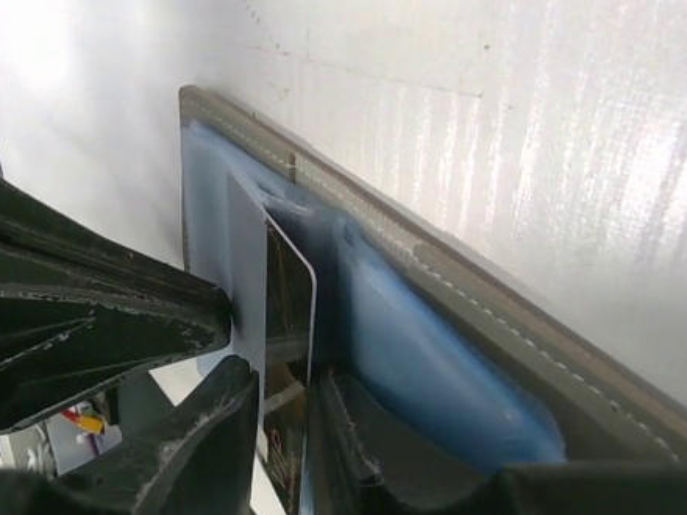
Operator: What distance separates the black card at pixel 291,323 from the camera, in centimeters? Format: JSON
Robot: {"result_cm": 14.6}
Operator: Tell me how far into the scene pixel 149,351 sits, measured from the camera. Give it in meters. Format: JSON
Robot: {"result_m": 0.177}
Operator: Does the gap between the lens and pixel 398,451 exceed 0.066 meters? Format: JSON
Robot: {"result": true}
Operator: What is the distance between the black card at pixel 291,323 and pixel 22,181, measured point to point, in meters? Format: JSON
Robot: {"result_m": 0.408}
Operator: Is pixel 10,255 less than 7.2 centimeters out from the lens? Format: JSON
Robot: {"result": false}
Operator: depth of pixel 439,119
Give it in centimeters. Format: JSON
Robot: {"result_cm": 11.3}
